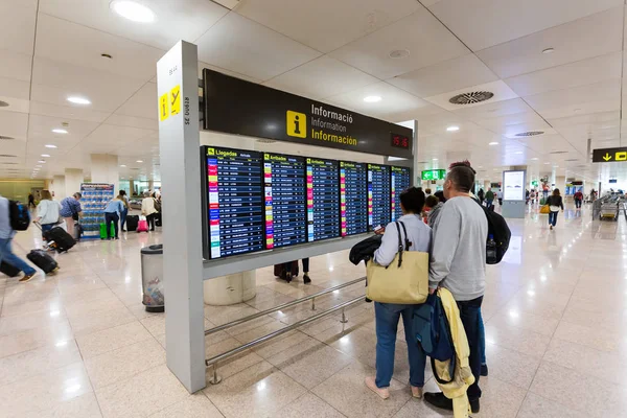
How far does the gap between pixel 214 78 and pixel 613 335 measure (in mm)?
4667

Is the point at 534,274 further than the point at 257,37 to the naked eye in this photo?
Yes

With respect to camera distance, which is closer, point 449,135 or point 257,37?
point 257,37

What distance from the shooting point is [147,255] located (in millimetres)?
4020

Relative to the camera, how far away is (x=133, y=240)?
9.63 m

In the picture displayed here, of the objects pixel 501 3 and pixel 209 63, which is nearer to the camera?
pixel 501 3

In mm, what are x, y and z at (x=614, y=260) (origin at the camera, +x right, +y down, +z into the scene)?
(6523, 1119, 6402)

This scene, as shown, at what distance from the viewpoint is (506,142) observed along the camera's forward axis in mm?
9672

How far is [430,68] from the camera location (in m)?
3.93

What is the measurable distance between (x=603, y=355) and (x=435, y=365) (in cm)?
205

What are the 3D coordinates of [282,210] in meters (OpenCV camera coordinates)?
(-0.30, 0.02, 2.92)

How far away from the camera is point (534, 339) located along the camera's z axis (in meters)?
3.09

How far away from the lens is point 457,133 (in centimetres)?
820

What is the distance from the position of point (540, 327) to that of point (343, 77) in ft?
13.1

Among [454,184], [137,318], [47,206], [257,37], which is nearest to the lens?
[454,184]

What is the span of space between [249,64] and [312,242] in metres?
2.47

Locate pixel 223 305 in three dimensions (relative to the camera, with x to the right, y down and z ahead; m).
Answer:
(-1.26, 1.34, 4.12)

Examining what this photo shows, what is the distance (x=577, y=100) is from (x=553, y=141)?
5.14 metres

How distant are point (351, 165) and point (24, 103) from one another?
6.02m

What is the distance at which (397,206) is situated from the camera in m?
4.25

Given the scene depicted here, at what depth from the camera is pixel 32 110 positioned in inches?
223

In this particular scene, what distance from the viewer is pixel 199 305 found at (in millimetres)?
2289

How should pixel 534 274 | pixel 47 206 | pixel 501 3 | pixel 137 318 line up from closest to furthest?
pixel 501 3 → pixel 137 318 → pixel 534 274 → pixel 47 206
